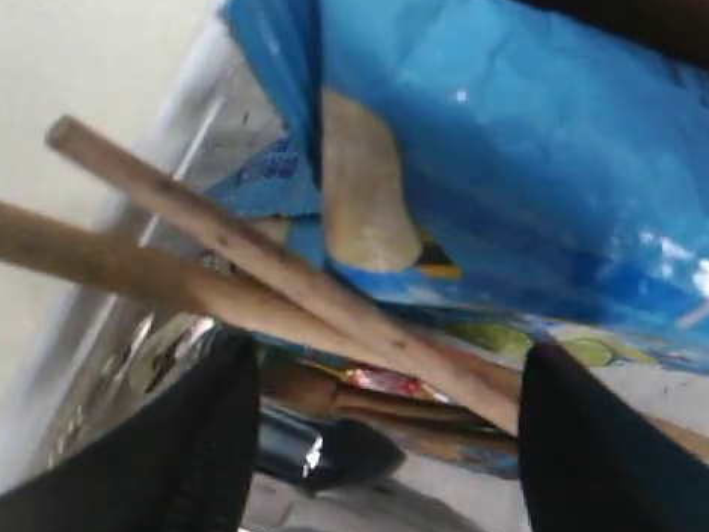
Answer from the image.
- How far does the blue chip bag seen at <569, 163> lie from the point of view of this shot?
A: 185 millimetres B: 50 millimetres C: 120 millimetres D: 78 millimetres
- D: 78 millimetres
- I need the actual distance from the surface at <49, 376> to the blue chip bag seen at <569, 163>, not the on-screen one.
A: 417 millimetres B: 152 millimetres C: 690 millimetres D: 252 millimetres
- B: 152 millimetres
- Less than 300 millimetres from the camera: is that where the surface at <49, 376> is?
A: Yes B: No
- A: Yes
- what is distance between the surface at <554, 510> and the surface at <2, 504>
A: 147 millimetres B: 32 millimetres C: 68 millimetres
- C: 68 millimetres
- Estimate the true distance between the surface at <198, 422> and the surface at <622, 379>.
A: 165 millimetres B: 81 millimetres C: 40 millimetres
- A: 165 millimetres
